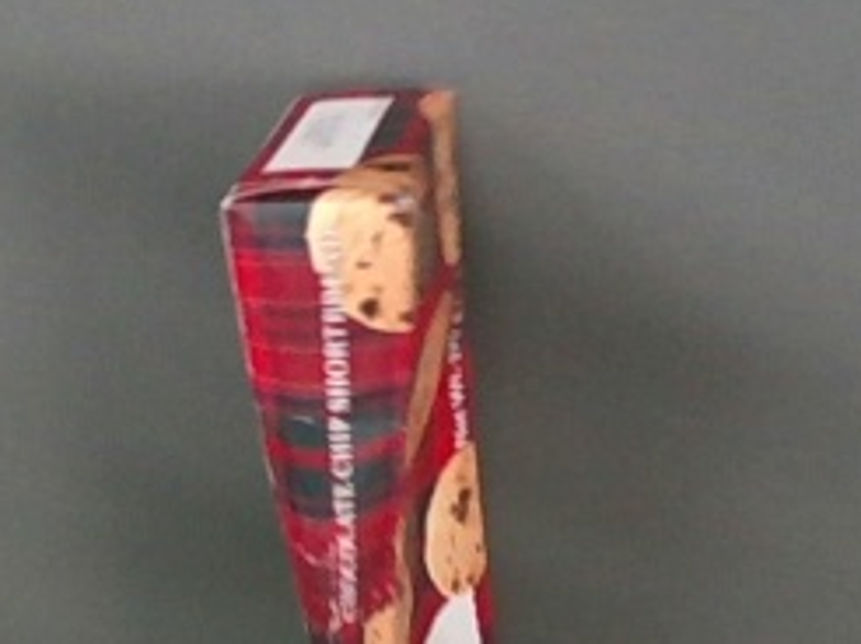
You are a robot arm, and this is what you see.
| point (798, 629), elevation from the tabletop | 0.000 metres. |
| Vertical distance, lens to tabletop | 0.351 metres. |
